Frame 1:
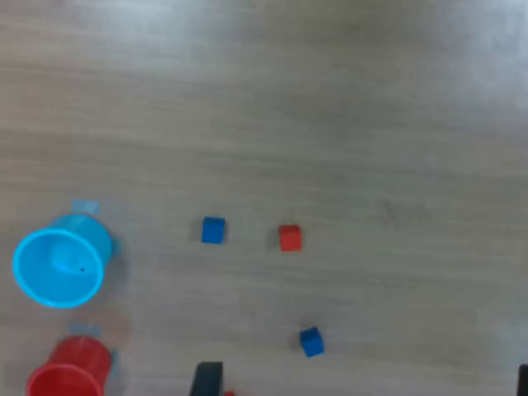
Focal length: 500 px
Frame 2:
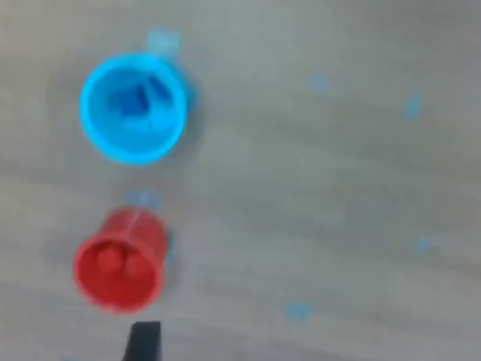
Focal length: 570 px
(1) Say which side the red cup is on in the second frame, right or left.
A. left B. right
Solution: A.
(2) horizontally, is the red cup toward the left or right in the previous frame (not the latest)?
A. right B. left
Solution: B.
